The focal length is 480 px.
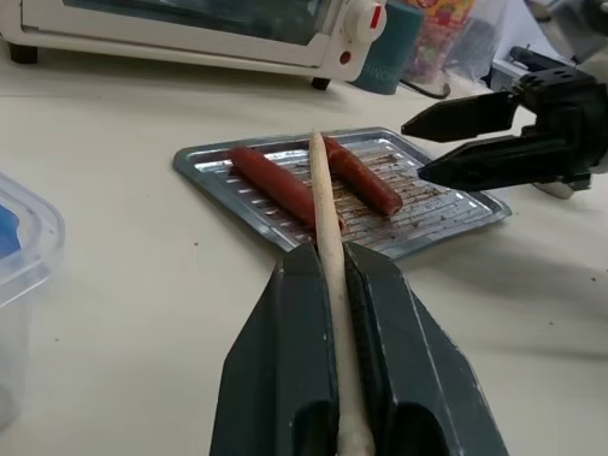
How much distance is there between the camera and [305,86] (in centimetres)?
49.6

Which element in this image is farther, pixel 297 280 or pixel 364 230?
pixel 364 230

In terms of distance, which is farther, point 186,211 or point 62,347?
point 186,211

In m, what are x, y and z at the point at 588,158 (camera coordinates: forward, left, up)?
(0.266, -0.158, 0.039)

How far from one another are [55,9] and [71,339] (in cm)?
25.0

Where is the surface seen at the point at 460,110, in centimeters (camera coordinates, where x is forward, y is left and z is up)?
(33.5, -10.9, 8.3)

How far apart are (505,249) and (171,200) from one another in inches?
8.83

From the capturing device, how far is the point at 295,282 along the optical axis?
0.252 ft

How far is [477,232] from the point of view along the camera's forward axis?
0.335 m

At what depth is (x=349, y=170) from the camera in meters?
0.326

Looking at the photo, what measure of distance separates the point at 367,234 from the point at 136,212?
0.423 feet

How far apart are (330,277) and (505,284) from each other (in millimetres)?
234

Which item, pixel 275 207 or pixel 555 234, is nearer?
pixel 275 207

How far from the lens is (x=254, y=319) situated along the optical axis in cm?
7.4

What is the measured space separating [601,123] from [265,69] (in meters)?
0.260

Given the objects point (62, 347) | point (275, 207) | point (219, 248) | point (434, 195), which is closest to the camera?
point (62, 347)

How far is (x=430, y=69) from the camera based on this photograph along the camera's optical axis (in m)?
0.658

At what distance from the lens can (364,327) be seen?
2.77 inches

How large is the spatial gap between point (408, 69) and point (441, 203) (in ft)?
1.233

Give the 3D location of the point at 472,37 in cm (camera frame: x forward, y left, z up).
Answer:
(64.2, -22.6, 25.7)

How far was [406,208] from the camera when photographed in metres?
0.326

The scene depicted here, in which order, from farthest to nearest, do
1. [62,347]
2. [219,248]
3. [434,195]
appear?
[434,195]
[219,248]
[62,347]

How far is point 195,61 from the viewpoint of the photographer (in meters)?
0.375
